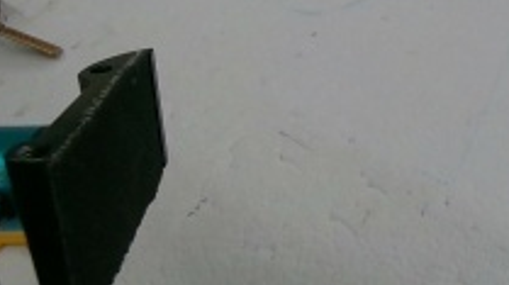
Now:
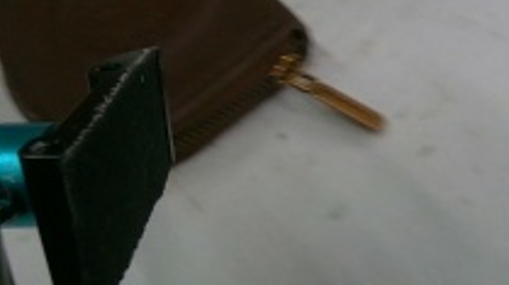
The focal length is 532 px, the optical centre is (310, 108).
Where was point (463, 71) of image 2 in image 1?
[126, 15]
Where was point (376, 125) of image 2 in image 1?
[55, 53]
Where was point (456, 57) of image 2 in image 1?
[121, 7]
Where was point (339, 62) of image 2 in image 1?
[28, 16]
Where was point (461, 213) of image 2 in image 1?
hidden
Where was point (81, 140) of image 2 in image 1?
on the gripper
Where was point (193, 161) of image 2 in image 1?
out of view
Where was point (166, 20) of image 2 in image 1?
out of view
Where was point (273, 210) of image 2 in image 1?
out of view
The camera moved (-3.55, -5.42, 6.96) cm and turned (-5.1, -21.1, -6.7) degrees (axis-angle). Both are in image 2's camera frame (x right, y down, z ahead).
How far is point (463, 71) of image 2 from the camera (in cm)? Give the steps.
Match in image 1: (126, 15)
Lens distortion: small
Without the rotation = (126, 15) rotated by (5.1, 21.1, 6.7) degrees = (341, -38)
Parallax in x = 341 - 463 = -122 px
Pixels from centre = 341 - 310 = 31 px
Depth = (focal length * move right - pixels from centre * move ahead) / parallax = (532 * (-3.55) - 31 * 6.96) / (-122) = (-1888.6 - 215.76) / (-122) = -2104.36 / (-122) = 17.2 cm
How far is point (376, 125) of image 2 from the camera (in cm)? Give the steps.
Match in image 1: (55, 53)
Lens distortion: small
Without the rotation = (55, 53) rotated by (5.1, 21.1, 6.7) degrees = (276, -5)
Parallax in y = -5 - 125 = -130 px
Pixels from centre = -5 - 108 = -113 px
Depth = (focal length * move down - pixels from centre * move ahead) / parallax = (532 * (-5.42) - (-113) * 6.96) / (-130) = (-2883.44 - (-786.48)) / (-130) = -2096.96 / (-130) = 16.1 cm
